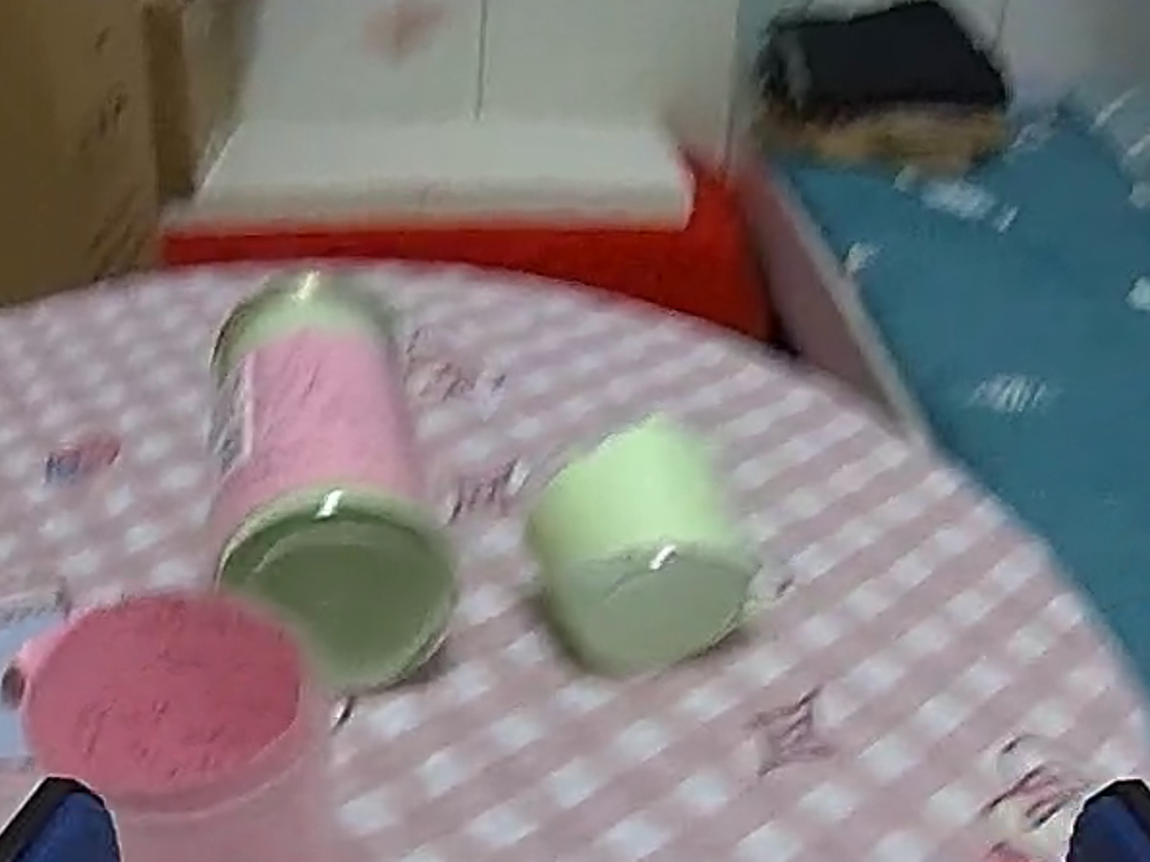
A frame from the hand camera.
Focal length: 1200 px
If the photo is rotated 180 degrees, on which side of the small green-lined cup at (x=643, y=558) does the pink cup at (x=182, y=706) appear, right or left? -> right
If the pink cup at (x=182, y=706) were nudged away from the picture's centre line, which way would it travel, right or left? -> left
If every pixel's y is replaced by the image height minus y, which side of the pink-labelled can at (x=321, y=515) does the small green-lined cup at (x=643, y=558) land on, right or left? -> right
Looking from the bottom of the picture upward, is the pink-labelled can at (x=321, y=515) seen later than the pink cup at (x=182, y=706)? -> yes
